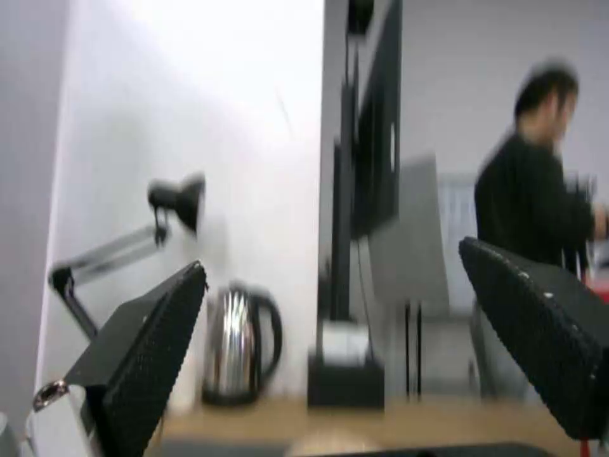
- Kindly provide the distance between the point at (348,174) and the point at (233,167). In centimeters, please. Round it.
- ~37 centimeters
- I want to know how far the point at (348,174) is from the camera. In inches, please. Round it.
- Estimated at 41 inches.
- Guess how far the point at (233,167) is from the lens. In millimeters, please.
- Roughly 936 millimeters from the viewpoint.
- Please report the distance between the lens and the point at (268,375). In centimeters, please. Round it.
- Around 82 centimeters.
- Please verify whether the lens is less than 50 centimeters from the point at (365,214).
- no
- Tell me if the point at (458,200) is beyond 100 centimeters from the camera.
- yes
